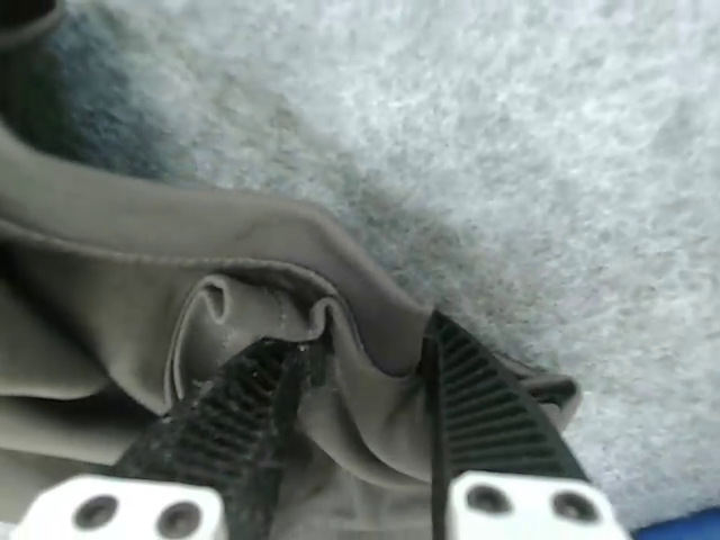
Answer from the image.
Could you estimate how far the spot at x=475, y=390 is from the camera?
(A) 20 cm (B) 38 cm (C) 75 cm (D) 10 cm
(D) 10 cm
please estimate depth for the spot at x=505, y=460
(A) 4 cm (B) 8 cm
(B) 8 cm
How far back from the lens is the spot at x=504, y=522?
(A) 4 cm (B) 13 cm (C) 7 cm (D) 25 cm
(C) 7 cm
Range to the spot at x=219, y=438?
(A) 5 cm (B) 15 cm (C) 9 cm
(C) 9 cm
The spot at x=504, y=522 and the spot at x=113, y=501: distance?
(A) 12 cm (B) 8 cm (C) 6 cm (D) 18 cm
(C) 6 cm
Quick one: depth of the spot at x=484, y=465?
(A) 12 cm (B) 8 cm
(B) 8 cm
